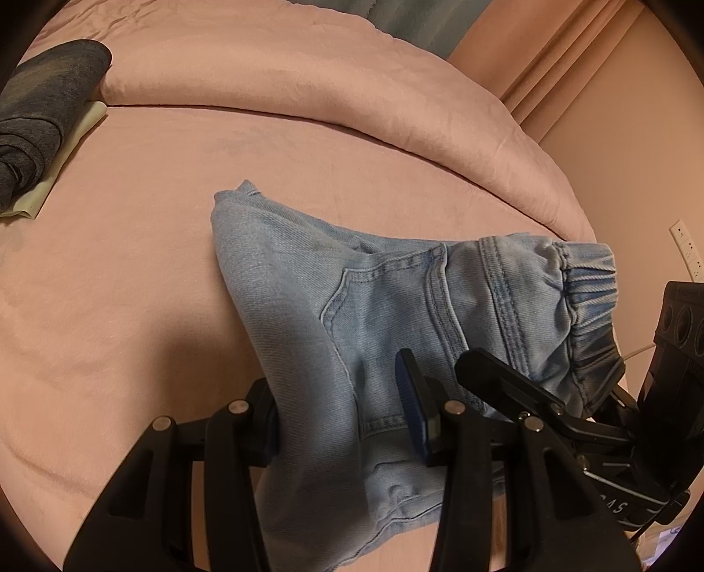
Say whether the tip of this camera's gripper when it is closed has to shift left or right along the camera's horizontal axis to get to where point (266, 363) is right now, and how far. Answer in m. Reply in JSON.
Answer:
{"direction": "left", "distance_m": 0.029}

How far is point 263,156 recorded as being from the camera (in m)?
0.240

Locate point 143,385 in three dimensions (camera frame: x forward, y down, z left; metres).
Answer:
(0.114, 0.055, 0.118)

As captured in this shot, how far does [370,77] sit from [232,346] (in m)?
0.346

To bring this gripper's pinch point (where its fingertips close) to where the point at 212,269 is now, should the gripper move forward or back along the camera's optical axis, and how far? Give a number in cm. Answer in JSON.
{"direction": "forward", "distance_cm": 3.8}

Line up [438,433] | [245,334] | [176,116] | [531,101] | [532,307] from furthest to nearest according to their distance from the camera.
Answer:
[531,101] > [176,116] > [245,334] > [532,307] > [438,433]

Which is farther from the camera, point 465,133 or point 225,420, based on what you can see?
point 465,133

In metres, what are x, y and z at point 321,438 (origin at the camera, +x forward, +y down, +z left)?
(0.083, 0.051, 0.010)

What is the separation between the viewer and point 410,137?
319 mm

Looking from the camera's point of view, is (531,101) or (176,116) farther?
(531,101)

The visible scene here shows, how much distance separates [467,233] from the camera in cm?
32.1

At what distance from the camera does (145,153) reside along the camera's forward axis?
18.2 centimetres

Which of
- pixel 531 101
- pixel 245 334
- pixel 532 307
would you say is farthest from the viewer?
pixel 531 101

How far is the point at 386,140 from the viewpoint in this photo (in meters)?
0.326

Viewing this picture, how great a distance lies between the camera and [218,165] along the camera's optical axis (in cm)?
21.2

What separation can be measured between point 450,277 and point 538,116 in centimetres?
156.9

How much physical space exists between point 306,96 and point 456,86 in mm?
608

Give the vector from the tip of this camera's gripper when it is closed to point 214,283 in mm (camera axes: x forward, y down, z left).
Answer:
(34, -39, 90)

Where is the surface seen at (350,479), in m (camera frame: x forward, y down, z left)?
(0.086, 0.073, 0.000)

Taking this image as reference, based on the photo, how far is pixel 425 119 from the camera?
1.018ft

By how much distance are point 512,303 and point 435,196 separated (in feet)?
0.821

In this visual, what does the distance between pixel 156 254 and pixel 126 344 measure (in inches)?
2.62

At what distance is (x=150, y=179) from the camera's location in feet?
0.572

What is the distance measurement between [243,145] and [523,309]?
27.8 cm

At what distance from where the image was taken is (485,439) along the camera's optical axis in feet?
0.199

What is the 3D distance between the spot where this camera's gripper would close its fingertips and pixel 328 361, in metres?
0.034

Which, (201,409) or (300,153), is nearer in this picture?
(201,409)
